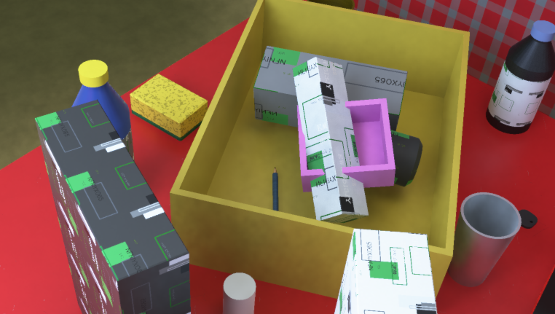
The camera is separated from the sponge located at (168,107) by 98.2 cm.
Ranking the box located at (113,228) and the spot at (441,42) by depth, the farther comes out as the spot at (441,42).
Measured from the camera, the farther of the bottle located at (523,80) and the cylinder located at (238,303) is the bottle.
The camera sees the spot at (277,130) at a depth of 101.4 cm.
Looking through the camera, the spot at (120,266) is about 50.2 cm away.
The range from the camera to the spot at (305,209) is 91.6 cm.
